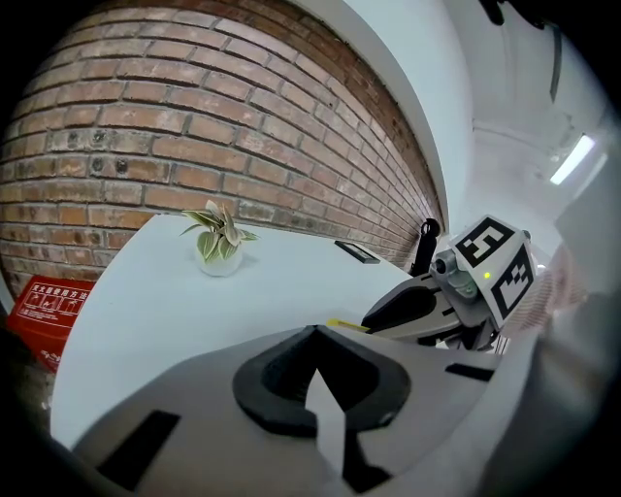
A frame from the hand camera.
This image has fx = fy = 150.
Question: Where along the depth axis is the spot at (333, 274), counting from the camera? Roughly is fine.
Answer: The spot at (333, 274) is at a depth of 304 mm.

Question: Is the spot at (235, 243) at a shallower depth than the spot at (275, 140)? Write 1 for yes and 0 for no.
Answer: 1

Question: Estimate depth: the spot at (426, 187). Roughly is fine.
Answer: The spot at (426, 187) is at a depth of 967 mm.

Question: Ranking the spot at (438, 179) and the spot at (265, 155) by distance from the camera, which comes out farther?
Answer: As for the spot at (438, 179) and the spot at (265, 155), the farther away is the spot at (438, 179).

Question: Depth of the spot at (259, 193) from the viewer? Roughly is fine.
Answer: From the lens, the spot at (259, 193) is about 375 mm away.

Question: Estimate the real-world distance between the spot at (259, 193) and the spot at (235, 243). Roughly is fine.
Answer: The distance of the spot at (259, 193) from the spot at (235, 243) is about 279 mm.

